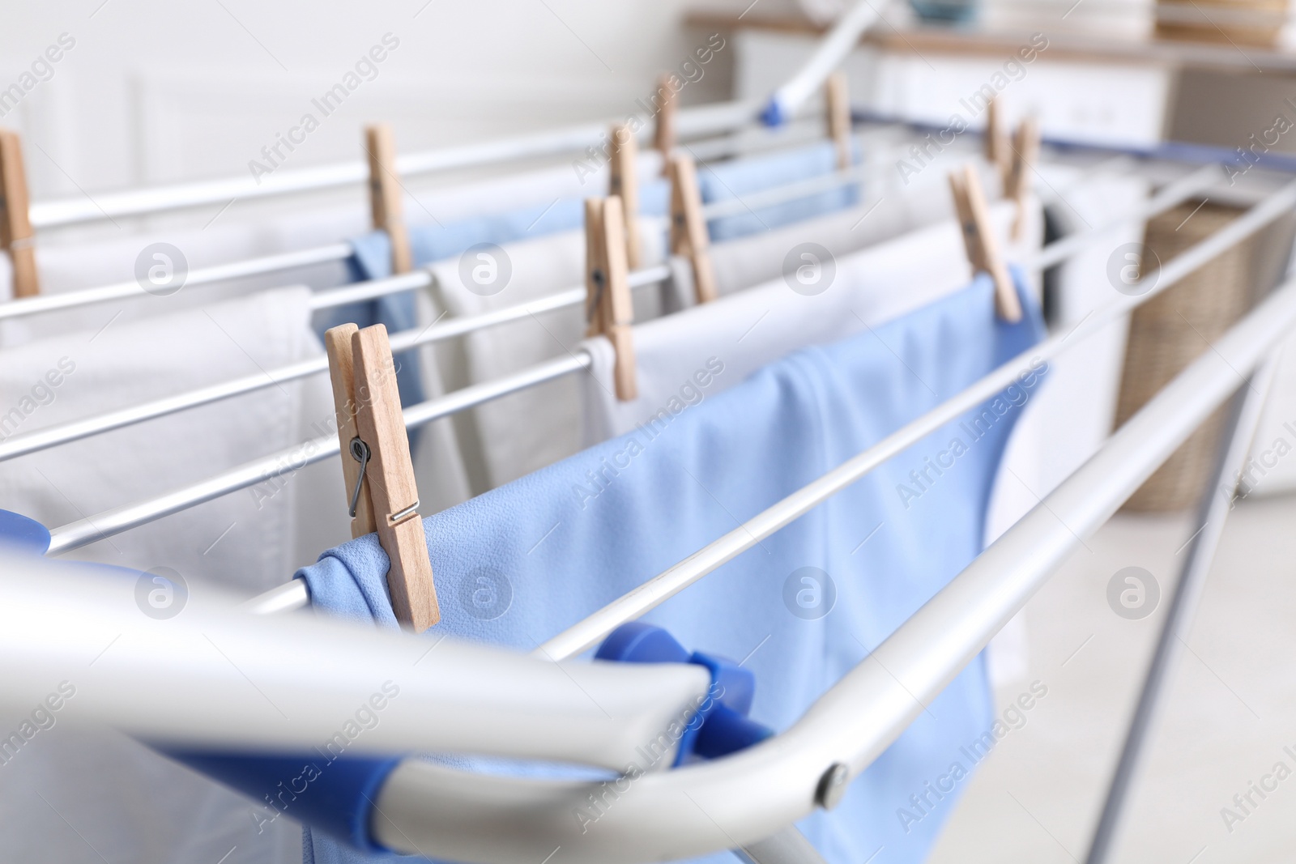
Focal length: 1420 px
Check the length of the wooden clothespin near (381, 466). (in centimeters) Answer in JSON.
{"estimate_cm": 6.9}
how far is it the wooden clothespin near (381, 466) to the blue plastic end cap near (302, 789)
(in centimeters) Answer in JSON.
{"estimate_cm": 7.9}
Ranking the blue plastic end cap near (302, 789) and the blue plastic clip near (718, 702) by distance from the camera, which comes out farther? Answer in JSON.
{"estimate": "blue plastic clip"}
What is the depth value of the wooden clothespin near (381, 466)? (in centimeters) Answer in JSON.
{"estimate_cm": 30.6}
